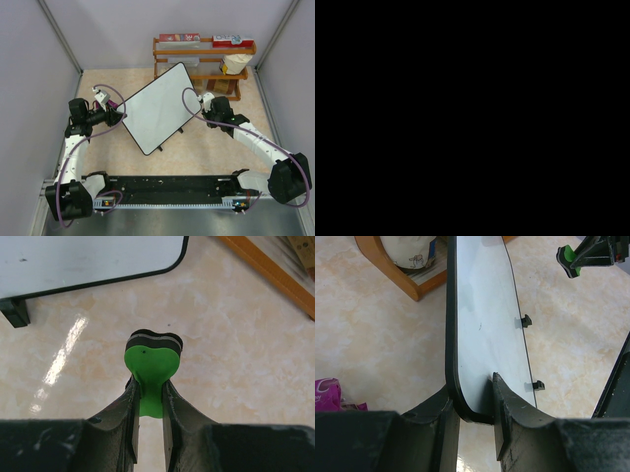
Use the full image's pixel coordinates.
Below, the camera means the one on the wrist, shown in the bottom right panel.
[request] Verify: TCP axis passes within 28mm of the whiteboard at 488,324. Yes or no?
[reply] yes
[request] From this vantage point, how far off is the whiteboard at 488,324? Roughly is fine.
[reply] approximately 175mm
